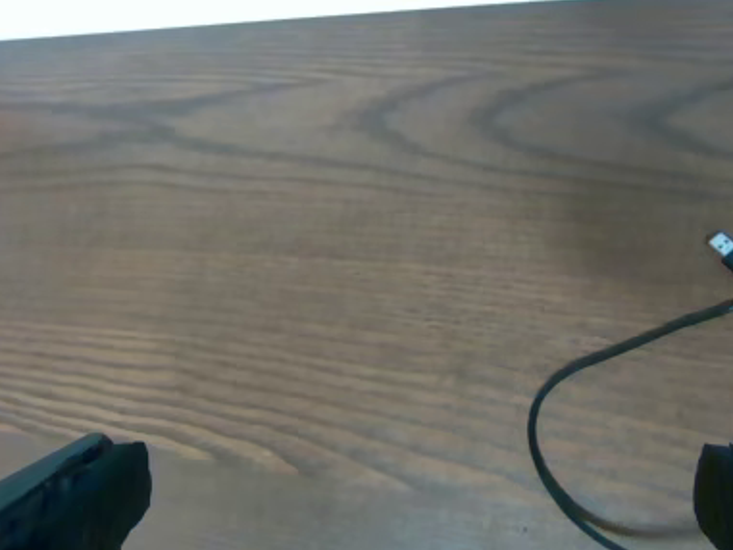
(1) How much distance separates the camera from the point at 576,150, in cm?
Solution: 40.2 centimetres.
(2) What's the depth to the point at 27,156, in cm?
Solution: 56.7 centimetres.
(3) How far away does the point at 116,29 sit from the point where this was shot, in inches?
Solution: 22.9 inches.
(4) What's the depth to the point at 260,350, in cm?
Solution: 43.3 centimetres.
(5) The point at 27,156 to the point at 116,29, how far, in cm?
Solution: 13.8 centimetres.
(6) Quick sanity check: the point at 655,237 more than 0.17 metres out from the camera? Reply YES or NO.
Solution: YES.
